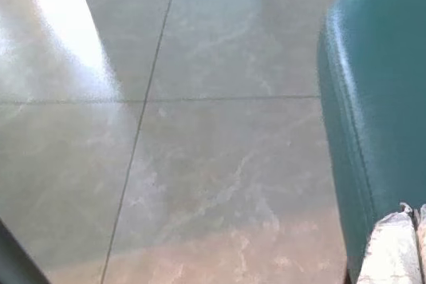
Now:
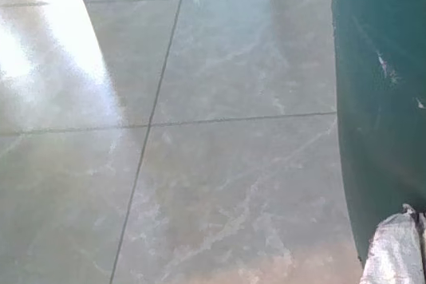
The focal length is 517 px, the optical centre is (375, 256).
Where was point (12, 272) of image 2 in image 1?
[17, 229]
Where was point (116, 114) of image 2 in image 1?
[112, 89]
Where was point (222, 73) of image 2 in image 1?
[215, 55]
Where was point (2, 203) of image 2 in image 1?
[6, 167]
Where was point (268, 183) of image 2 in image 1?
[258, 157]
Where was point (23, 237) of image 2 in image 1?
[27, 198]
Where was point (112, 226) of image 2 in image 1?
[112, 191]
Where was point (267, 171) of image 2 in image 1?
[257, 146]
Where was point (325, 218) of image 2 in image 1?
[310, 190]
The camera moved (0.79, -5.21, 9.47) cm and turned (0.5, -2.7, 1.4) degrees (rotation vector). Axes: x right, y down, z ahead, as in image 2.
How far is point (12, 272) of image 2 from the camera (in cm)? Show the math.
Same point in image 1: (17, 229)
Lens distortion: too large to triangulate
Estimated depth: about 86.2 cm
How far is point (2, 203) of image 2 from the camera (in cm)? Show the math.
Same point in image 1: (6, 167)
Lens distortion: too large to triangulate
Estimated depth: about 95.3 cm
